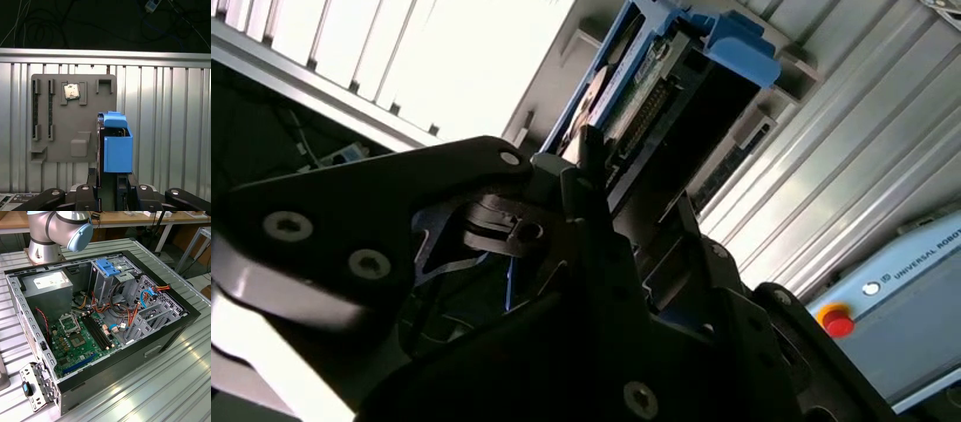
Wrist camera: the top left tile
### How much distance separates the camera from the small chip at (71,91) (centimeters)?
41.1 cm or so.

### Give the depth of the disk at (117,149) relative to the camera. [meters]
Somewhere near 0.119 m.

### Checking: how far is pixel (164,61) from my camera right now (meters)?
Depth: 0.439 m.

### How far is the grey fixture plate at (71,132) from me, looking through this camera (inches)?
Approximately 16.7 in.

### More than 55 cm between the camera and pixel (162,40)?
yes

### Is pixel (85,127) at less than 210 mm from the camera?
no

